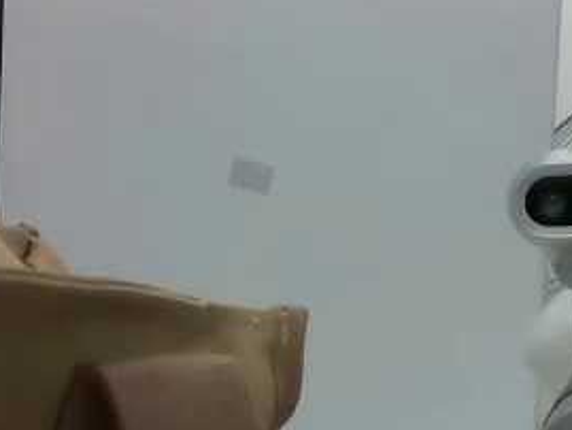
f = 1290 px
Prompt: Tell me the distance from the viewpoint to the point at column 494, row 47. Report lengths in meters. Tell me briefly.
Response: In camera coordinates, the point at column 494, row 47 has a depth of 0.850 m.

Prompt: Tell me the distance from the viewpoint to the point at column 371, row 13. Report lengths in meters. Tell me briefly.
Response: In camera coordinates, the point at column 371, row 13 has a depth of 0.874 m.

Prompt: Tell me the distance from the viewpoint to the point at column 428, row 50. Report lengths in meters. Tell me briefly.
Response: In camera coordinates, the point at column 428, row 50 has a depth of 0.863 m.

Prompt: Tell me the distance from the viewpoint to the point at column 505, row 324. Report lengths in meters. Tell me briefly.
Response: In camera coordinates, the point at column 505, row 324 has a depth of 0.844 m.

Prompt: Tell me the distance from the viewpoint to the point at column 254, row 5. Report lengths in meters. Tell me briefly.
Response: In camera coordinates, the point at column 254, row 5 has a depth of 0.898 m.

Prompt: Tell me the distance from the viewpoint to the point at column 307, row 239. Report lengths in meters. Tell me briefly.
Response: In camera coordinates, the point at column 307, row 239 has a depth of 0.884 m.

